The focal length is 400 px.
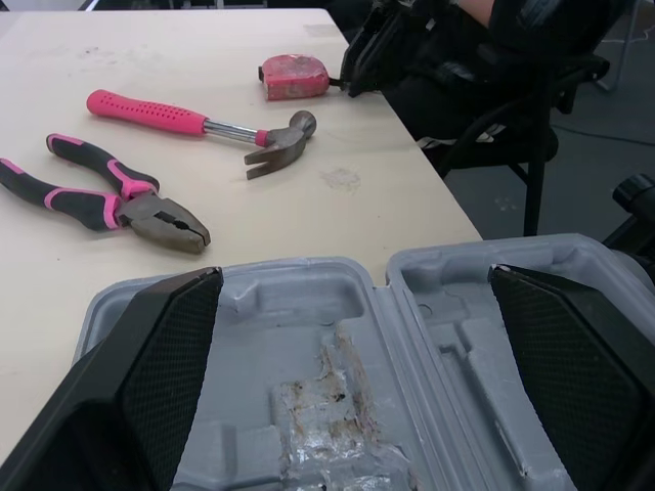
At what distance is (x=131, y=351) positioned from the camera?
0.200ft

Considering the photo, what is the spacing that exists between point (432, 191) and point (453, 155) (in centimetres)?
59.4

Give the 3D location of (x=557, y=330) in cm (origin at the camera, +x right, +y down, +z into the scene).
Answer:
(4.3, 1.6, 7.4)

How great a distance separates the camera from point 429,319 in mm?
188

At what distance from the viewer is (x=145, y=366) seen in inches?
2.41

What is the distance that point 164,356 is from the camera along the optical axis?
6.7cm

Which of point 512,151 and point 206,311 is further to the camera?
point 512,151

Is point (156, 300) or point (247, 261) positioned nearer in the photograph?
point (156, 300)

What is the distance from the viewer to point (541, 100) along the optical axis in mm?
784

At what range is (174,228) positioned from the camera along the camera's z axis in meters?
0.21

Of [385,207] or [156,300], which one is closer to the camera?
[156,300]

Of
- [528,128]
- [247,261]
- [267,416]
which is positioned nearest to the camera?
[267,416]

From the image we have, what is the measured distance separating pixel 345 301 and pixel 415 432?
6.7 centimetres

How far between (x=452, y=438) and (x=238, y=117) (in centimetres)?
29.0

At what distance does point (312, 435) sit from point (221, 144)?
22.7 centimetres

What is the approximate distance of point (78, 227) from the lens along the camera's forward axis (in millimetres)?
234

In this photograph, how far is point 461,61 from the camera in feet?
2.67

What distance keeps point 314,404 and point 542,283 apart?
4.04 inches

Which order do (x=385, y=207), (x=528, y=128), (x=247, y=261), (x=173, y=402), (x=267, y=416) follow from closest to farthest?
(x=173, y=402) → (x=267, y=416) → (x=247, y=261) → (x=385, y=207) → (x=528, y=128)

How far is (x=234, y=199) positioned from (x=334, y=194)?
6.6cm

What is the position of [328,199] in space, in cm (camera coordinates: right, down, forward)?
(0.1, -3.1, 26.8)

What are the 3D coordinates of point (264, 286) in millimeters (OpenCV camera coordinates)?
(-28, 18, 180)

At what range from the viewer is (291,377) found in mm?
166
